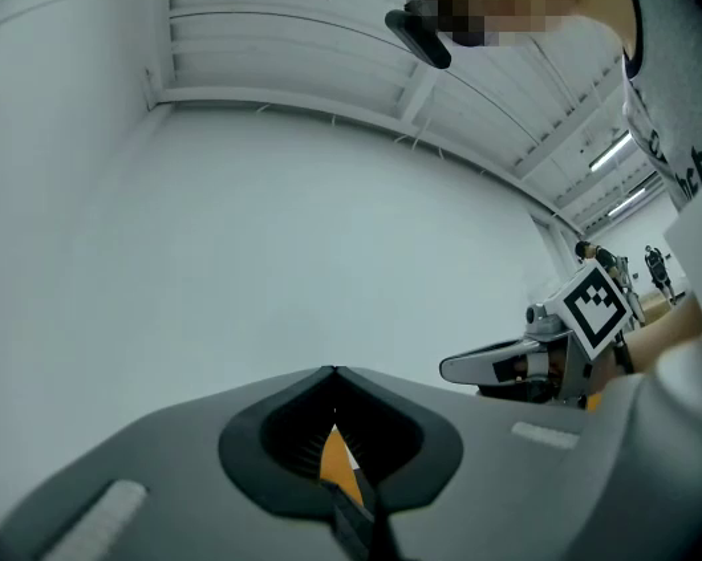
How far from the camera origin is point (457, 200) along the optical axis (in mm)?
1456

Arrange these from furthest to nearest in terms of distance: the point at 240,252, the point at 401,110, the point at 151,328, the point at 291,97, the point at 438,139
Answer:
the point at 438,139, the point at 401,110, the point at 291,97, the point at 240,252, the point at 151,328

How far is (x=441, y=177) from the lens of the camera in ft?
4.94

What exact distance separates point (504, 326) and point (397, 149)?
5.012ft

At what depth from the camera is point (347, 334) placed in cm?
76.6

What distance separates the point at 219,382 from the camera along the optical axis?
53.0cm

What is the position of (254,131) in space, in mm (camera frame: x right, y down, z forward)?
(-591, -942, 994)

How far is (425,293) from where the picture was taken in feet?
3.26

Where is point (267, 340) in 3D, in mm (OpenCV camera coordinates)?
(-288, 210, 646)

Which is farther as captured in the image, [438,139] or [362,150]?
[438,139]

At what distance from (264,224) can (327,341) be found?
0.56 metres

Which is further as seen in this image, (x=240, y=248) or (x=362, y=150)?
(x=362, y=150)

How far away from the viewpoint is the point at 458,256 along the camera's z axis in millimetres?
1208

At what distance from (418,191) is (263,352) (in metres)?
1.34

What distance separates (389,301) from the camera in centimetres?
89.6

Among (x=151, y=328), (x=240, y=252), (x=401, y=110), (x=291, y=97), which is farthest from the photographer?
(x=401, y=110)

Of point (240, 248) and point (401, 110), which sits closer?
point (240, 248)

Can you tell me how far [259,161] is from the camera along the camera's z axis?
0.92 metres

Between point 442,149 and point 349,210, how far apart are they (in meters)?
1.36

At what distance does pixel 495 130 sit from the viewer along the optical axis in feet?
4.99

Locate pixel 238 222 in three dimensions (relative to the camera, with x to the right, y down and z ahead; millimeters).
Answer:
(-480, -252, 759)

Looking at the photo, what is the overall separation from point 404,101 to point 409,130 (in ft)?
0.77

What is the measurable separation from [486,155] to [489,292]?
1655mm
